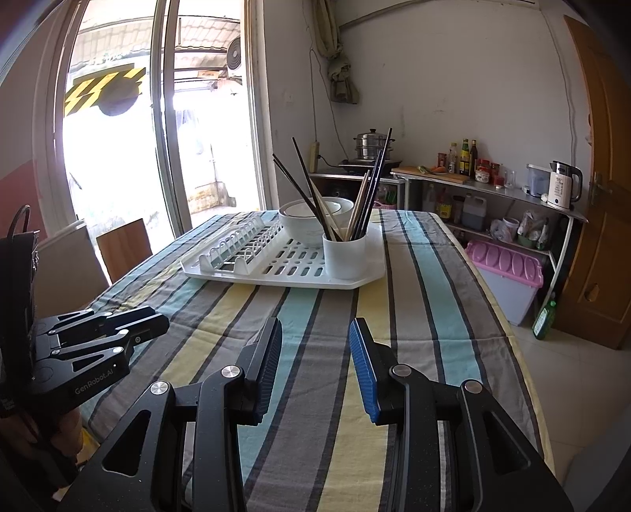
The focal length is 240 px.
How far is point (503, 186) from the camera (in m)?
1.075
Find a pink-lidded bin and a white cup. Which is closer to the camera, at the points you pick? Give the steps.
Pink-lidded bin: at (513, 276), depth ≈ 95.2 cm
White cup: at (345, 258), depth ≈ 35.1 cm
Comparison: 35.1 < 95.2
Closer to the camera: white cup
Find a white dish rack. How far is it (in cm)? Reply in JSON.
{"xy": [261, 260], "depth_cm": 45.1}
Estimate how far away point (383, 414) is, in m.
0.065
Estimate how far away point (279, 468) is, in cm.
14.2
